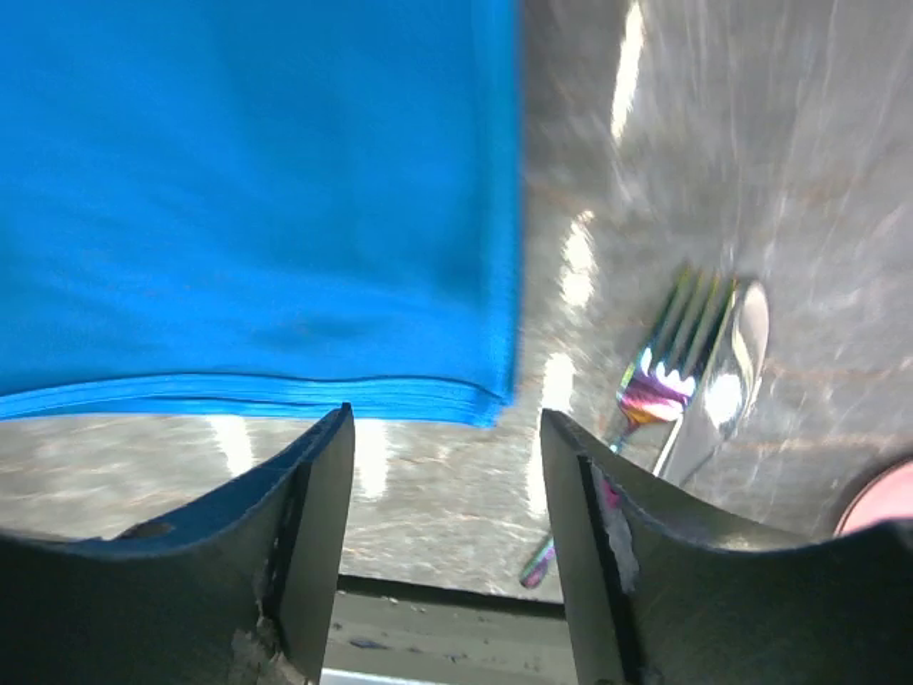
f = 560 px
Question: I need to know whether the fork is less than 0.04 m from the hand's fingertips.
Answer: no

Question: Gripper aimed at the blue fabric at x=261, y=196, within 0.04 m?
Answer: no

Question: After a 0.1 m push forward along its pointing axis, is the end effector still shy of the blue fabric?
Answer: no

